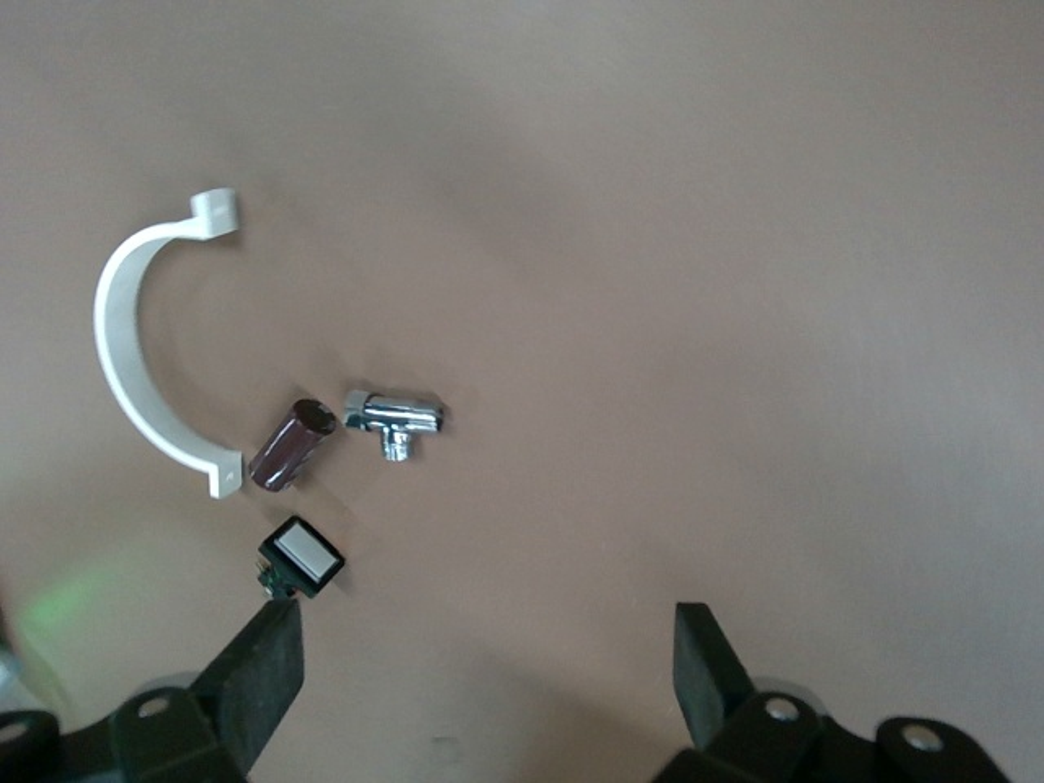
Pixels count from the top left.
Whats the length of the brown cylinder
(Unit: centimeters) Just the number. Answer: 6.8
What's the distance from my viewpoint to the white curved clamp? (Unit: centimeters) Just the number. Answer: 42.5
Compute the depth of the brown cylinder in camera coordinates. (Unit: centimeters) Just the number. Answer: 39.2
Give the 3D distance separating the chrome fitting near column 395, row 420 and the brown cylinder near column 292, row 444. (Unit: centimeters) Just the number. Answer: 7.1
How broad is the brown cylinder? (Unit: centimeters) Just the number. Answer: 2.7
How far apart are the white-capped button near column 307, row 558 and the white curved clamp near column 131, row 361 in real space, point to point? (Unit: centimeters) Just the number. Answer: 18.0
